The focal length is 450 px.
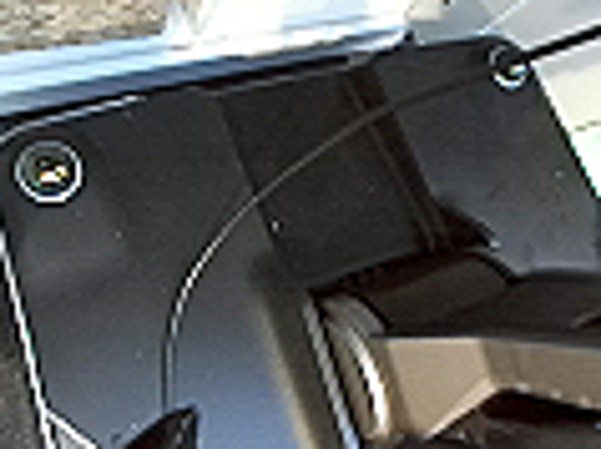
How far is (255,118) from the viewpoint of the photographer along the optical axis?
0.518 meters

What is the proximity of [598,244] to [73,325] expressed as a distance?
58.5cm

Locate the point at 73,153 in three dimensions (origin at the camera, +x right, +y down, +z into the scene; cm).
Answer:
(-20.1, -6.3, 38.2)

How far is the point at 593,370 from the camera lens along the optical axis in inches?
8.29

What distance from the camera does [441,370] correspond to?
28.9 centimetres

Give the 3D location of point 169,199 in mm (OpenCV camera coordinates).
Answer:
(-123, -24, 413)

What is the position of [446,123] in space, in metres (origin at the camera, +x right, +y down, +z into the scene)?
(0.168, -0.117, 0.553)

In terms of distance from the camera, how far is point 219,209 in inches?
16.82

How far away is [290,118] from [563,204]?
341 millimetres

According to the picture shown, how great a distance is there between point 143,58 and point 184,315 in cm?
42.0

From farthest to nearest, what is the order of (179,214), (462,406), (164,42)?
(164,42) → (179,214) → (462,406)

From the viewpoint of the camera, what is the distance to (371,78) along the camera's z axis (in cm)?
54.9

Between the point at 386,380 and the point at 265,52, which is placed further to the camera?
the point at 265,52

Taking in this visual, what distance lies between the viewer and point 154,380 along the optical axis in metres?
0.363

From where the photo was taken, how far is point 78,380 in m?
0.344

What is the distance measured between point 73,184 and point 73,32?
286 millimetres

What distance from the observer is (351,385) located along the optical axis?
372 mm

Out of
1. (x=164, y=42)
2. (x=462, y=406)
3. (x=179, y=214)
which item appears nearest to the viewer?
(x=462, y=406)

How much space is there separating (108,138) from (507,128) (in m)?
0.461

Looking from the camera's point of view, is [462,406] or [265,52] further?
[265,52]

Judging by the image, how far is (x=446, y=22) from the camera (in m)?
0.788

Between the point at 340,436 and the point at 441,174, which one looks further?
the point at 441,174

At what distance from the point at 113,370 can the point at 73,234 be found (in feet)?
0.398
